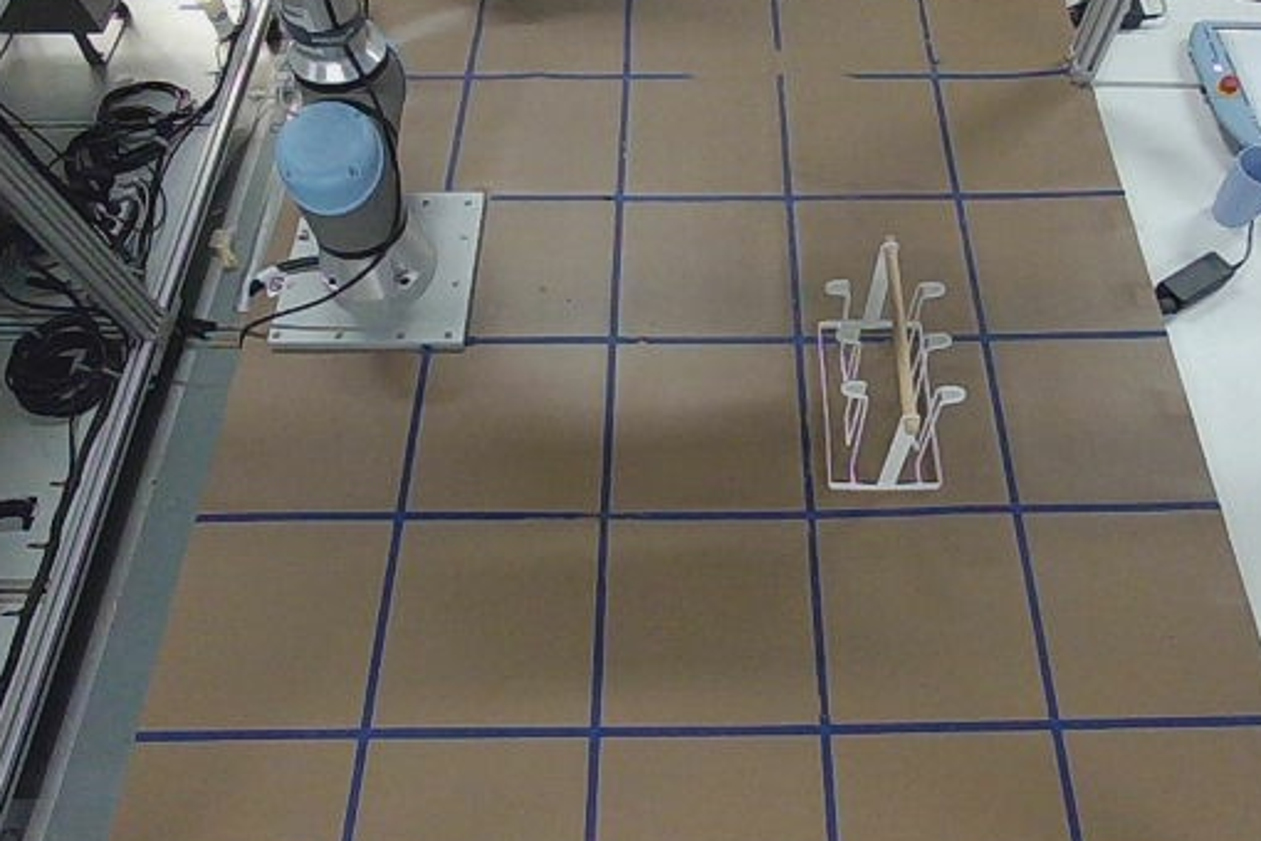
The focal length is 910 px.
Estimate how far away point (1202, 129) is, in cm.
146.0
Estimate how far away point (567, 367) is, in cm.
116.0
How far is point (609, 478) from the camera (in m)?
1.088
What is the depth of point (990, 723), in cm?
94.6
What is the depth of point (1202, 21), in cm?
156.1
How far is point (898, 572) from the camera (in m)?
1.027
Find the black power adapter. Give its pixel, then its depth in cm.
(1175, 293), 127.6 cm
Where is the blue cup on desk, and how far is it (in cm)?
(1259, 174), 130.9 cm
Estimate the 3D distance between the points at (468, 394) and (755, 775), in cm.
56.2
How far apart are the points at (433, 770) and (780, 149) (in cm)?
93.3
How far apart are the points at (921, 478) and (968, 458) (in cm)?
6.6
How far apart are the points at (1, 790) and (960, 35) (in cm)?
202.0
